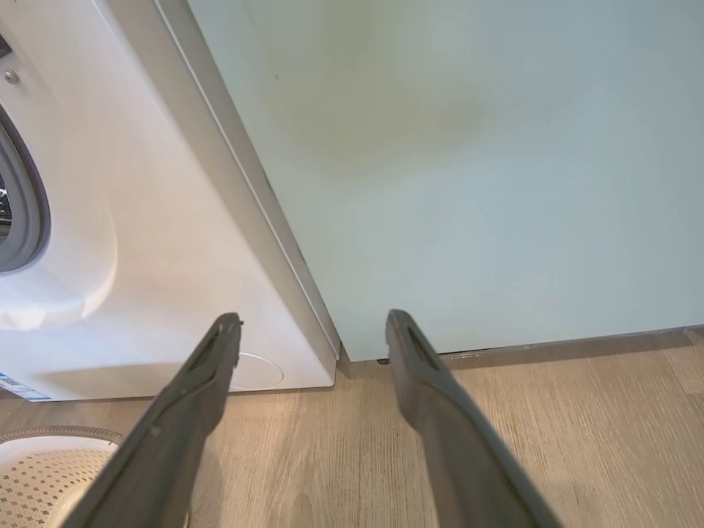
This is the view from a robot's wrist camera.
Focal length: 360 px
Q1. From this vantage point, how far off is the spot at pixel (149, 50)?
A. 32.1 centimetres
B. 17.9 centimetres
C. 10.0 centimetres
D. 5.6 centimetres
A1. B

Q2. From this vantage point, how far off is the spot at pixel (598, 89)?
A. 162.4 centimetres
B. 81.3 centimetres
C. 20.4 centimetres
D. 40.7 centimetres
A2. C

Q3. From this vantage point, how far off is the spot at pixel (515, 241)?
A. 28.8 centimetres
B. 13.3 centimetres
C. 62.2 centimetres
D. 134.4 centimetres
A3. A

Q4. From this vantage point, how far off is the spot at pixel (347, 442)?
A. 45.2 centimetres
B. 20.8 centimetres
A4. A

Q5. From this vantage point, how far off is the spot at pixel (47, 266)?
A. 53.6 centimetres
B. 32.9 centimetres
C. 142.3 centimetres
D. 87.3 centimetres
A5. B

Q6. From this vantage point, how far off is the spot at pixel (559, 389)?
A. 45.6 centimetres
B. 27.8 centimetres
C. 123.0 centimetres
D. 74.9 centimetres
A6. A

